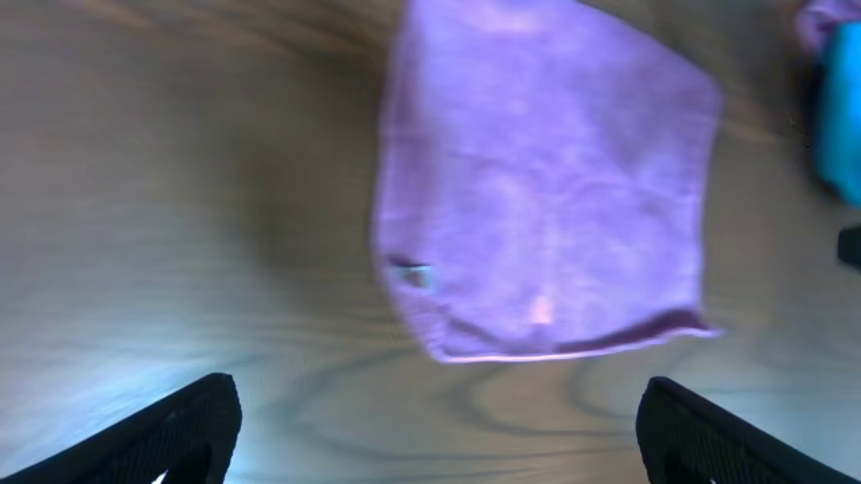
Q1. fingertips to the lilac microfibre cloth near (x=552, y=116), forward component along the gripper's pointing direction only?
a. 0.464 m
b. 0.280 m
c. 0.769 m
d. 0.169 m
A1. b

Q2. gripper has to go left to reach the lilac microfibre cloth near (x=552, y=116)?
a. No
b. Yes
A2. a

